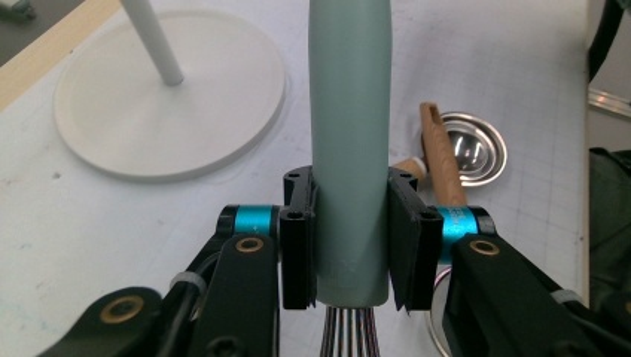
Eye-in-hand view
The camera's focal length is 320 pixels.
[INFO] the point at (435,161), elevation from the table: 0.028 m
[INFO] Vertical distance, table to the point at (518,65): 0.000 m
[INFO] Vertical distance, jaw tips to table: 0.136 m
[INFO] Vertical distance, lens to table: 0.240 m
